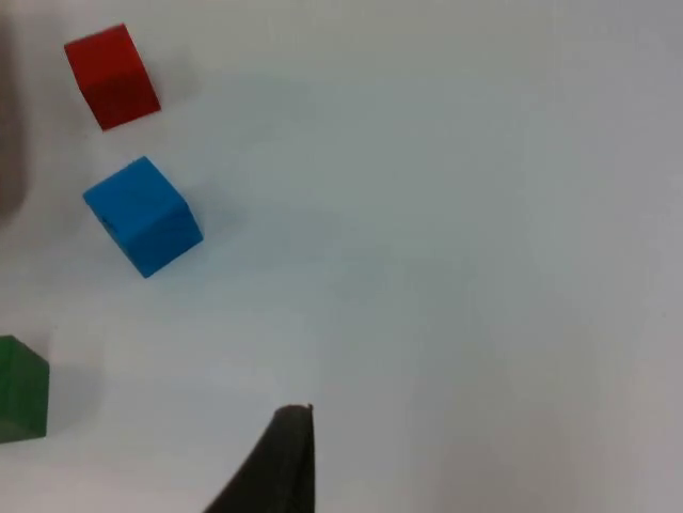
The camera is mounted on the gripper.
[request] When the wrist drifts left in the image from above the blue cube at pixel x=143, y=213, is it going away from or toward the green cube at pixel x=25, y=371?
[reply] Toward.
[request] To push the green cube at pixel x=25, y=371 toward the blue cube at pixel x=143, y=213, which side of the green cube at pixel x=25, y=371 does my hand go on, left or right, from the camera's view?
[reply] Left.
[request] Zoomed in at the top of this image and scrolling down, which of the blue cube at pixel x=143, y=213 or the green cube at pixel x=25, y=371 comes into view first?
[reply] The blue cube.
